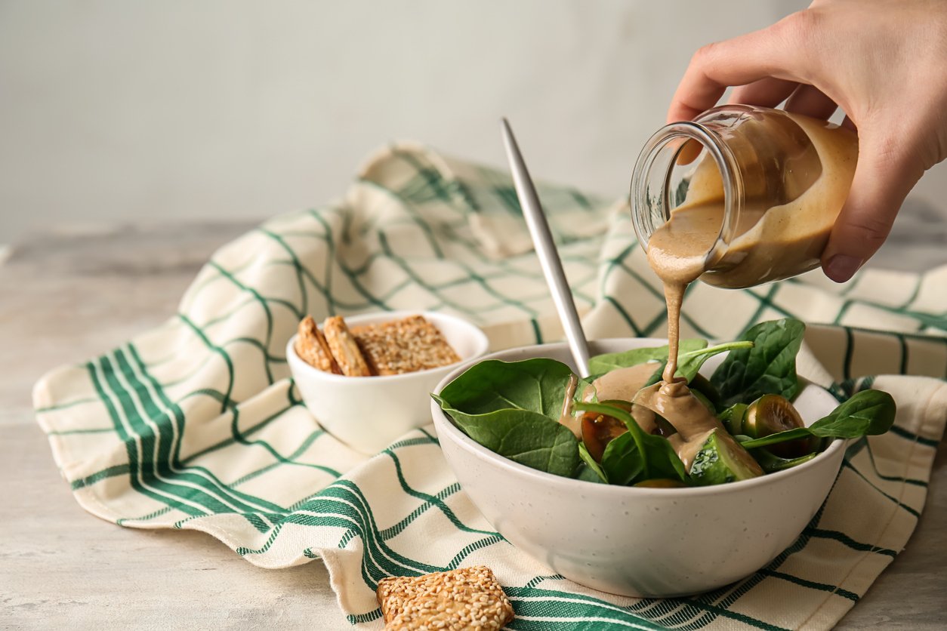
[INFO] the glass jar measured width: 7.4cm
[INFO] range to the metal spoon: 67.3cm
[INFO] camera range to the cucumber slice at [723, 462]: 51.0cm
